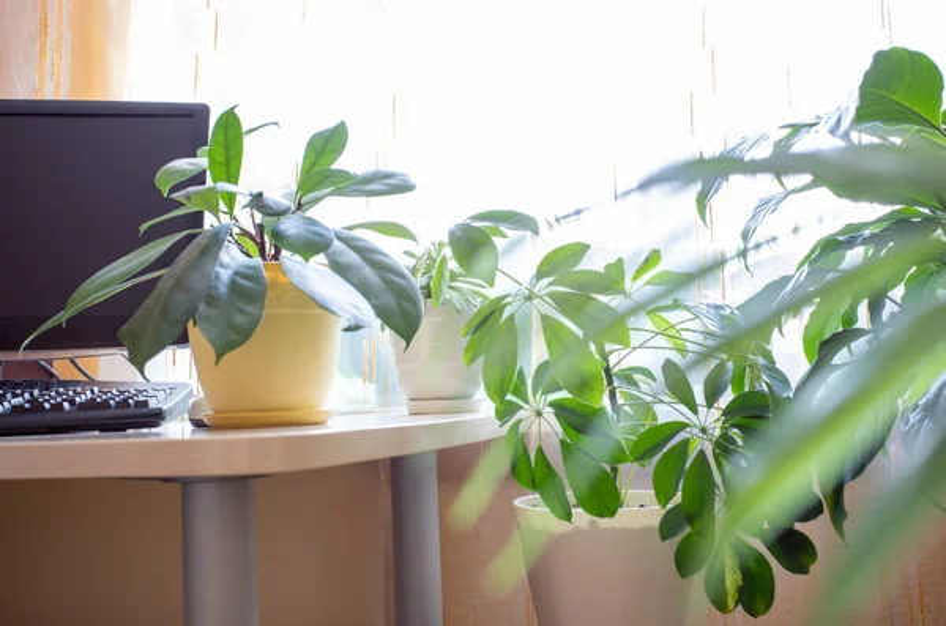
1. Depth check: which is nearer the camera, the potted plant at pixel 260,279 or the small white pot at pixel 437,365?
the potted plant
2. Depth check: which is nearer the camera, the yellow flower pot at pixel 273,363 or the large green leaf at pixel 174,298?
the large green leaf
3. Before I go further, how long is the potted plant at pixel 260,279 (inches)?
16 inches
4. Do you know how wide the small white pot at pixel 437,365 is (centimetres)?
10 centimetres
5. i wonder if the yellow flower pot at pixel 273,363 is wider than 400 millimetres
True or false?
false
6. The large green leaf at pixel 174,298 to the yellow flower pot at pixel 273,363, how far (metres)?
0.18 metres
